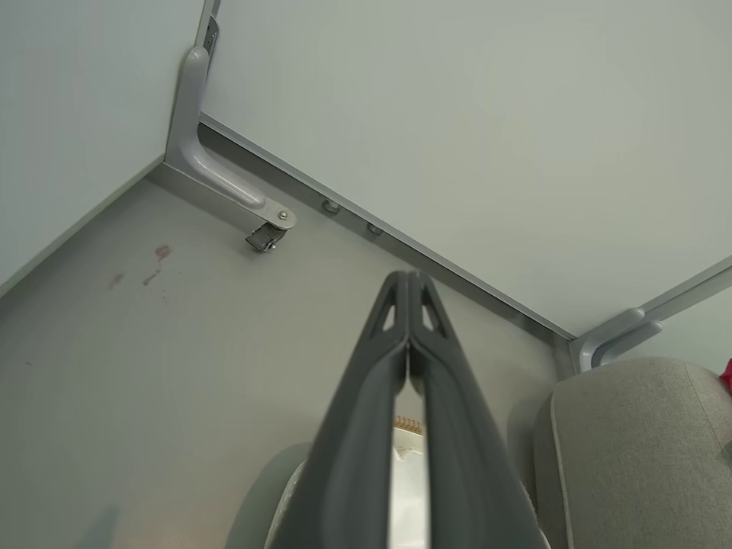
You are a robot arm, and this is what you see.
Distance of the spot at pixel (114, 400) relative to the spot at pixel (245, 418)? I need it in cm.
It's about 14.8 cm.
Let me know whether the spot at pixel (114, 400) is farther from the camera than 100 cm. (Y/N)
N
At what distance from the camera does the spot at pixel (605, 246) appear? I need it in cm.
Roughly 67.0 cm.
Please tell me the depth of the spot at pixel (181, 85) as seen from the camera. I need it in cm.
It's 46.5 cm away.
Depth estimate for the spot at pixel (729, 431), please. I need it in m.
It's 0.416 m away.
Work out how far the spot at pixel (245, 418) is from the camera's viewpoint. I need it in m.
Depth: 0.494 m.
